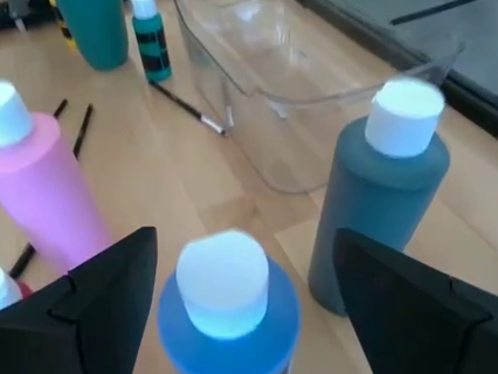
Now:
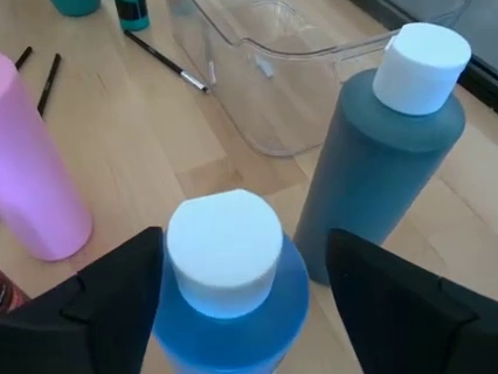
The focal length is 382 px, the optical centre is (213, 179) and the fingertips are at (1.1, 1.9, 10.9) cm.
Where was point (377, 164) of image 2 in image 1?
[375, 201]
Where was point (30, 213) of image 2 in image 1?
[67, 247]
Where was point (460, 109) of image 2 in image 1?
[444, 150]
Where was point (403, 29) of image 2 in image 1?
[386, 86]
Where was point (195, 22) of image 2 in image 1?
[213, 73]
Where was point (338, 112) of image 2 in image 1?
[336, 157]
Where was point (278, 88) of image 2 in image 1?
[292, 129]
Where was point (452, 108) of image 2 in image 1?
[437, 149]
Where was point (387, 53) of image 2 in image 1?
[373, 106]
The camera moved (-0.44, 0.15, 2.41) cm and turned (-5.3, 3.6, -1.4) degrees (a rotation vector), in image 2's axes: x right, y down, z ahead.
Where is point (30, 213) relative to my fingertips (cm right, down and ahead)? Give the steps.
Same point in image 1: (67, 247)
Lens distortion: small
With the camera's turn undone = (67, 247) rotated by (5.3, -3.6, 1.4) degrees = (39, 208)
Parallax in x = 39 - 30 = 9 px, too small to triangulate
Depth by eye: about 21.5 cm
Right of the camera = (x - centre x) * depth / focal length = (30 - 213) * 21.5 / 382 = -10.3 cm
Down from the camera = (y - centre y) * depth / focal length = (213 - 179) * 21.5 / 382 = 1.9 cm
From the fingertips = (right, down, depth) - fingertips = (-10.3, 1.9, 21.5) - (1.1, 1.9, 10.9) = (-11.4, 0.0, 10.6) cm
Is that point where the fingertips would close? no
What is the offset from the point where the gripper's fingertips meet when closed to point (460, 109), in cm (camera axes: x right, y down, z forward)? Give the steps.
Same point in image 1: (444, 150)
Lens distortion: small
With the camera's turn undone = (444, 150) rotated by (5.3, -3.6, 1.4) degrees = (416, 121)
Parallax in x = 416 - 460 = -44 px
Pixels from centre = 416 - 213 = 203 px
Depth = (focal length * move right - pixels from centre * move ahead) / parallax = (382 * (-0.44) - 203 * 2.41) / (-44) = (-168.08 - 489.23) / (-44) = -657.31 / (-44) = 14.9 cm
Right of the camera = (x - centre x) * depth / focal length = (460 - 213) * 14.9 / 382 = 9.6 cm
Down from the camera = (y - centre y) * depth / focal length = (109 - 179) * 14.9 / 382 = -2.7 cm
From the fingertips = (right, down, depth) - fingertips = (9.6, -2.7, 14.9) - (1.1, 1.9, 10.9) = (8.5, -4.6, 4.0) cm
Is that point where the fingertips would close? no
